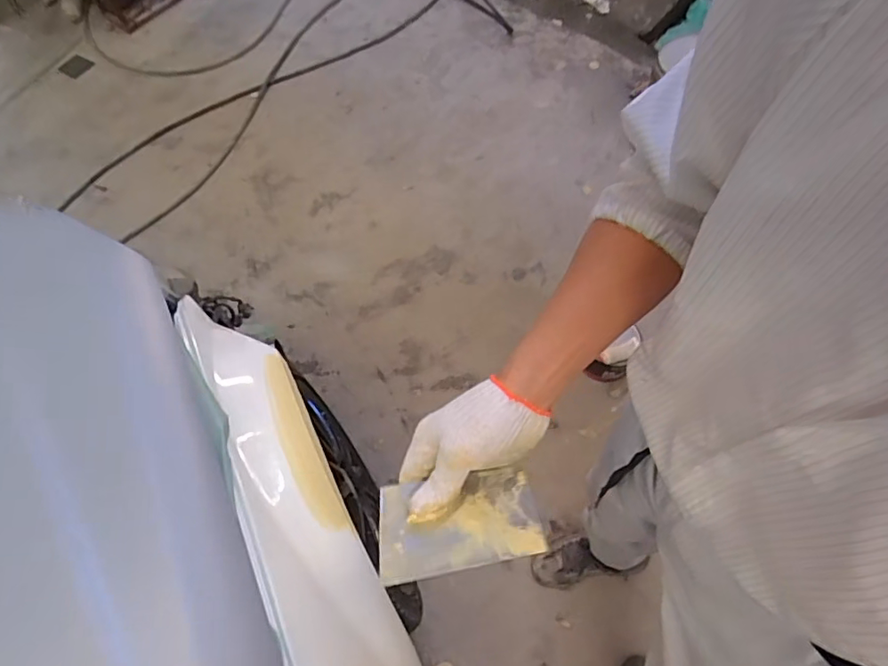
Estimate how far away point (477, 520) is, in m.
0.447
